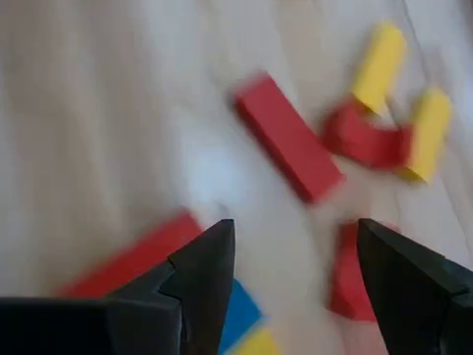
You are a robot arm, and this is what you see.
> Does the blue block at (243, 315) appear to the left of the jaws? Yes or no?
yes
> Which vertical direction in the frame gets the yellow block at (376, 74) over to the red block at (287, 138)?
down
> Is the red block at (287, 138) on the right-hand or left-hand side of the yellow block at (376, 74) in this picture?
left
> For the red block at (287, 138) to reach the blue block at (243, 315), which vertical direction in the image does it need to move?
down
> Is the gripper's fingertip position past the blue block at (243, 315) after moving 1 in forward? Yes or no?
no
